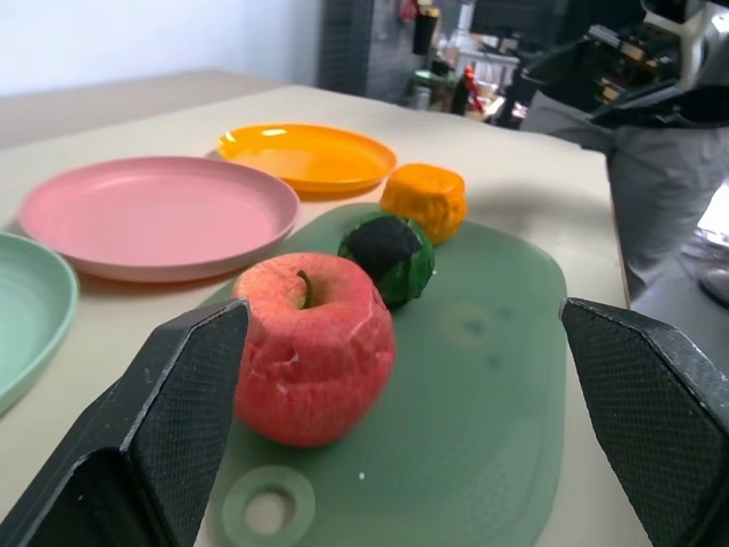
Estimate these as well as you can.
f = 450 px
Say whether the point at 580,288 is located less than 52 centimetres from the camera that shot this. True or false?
true
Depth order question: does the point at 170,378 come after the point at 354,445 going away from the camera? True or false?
false
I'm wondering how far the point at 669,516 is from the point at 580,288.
29.9 centimetres
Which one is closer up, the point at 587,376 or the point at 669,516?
That's the point at 669,516.
